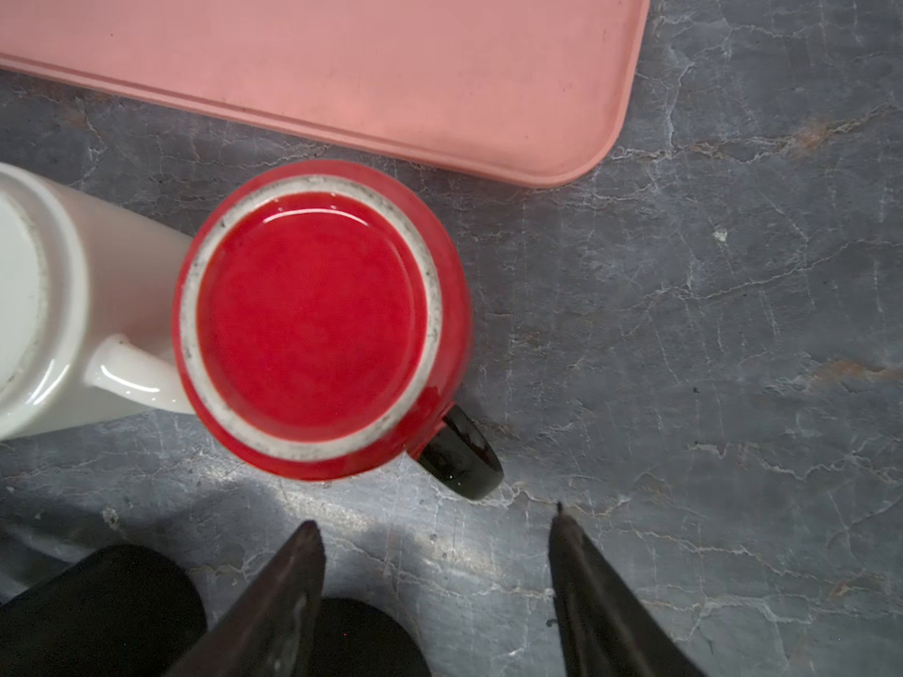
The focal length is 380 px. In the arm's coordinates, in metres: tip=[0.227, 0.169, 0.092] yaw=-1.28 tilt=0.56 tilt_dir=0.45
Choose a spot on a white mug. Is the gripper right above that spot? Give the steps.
White mug: pixel (26, 278)
Where the gripper would land: (448, 458)
Error right in the image ≈ -0.119 m
Error up in the image ≈ 0.066 m
Image right, in the arm's axes = (cos(yaw), sin(yaw)) = (cos(-1.28), sin(-1.28)) = (0.287, -0.958)
Image up, in the arm's axes = (-sin(yaw), cos(yaw)) = (0.958, 0.287)
Move = error right × image right + error up × image up = -0.119 × (0.287, -0.958) + 0.066 × (0.958, 0.287) = (0.029, 0.133) m
New position = tip + move = (0.227, 0.169) + (0.029, 0.133) = (0.256, 0.302) m
Distance to move = √(0.029² + 0.133²) = 0.136 m
Lined up (within 0.02 m)? 0.136 ≥ 0.02, so no
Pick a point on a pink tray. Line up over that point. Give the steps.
Pink tray: pixel (489, 88)
Where the gripper would land: (448, 458)
Error right in the image ≈ 0.021 m
Error up in the image ≈ 0.163 m
Image right, in the arm's axes = (cos(yaw), sin(yaw)) = (cos(-1.28), sin(-1.28)) = (0.287, -0.958)
Image up, in the arm's axes = (-sin(yaw), cos(yaw)) = (0.958, 0.287)
Move = error right × image right + error up × image up = 0.021 × (0.287, -0.958) + 0.163 × (0.958, 0.287) = (0.162, 0.027) m
New position = tip + move = (0.227, 0.169) + (0.162, 0.027) = (0.389, 0.196) m
Distance to move = √(0.162² + 0.027²) = 0.164 m
Lined up before moving (within 0.02 m)? 0.164 ≥ 0.02, so no
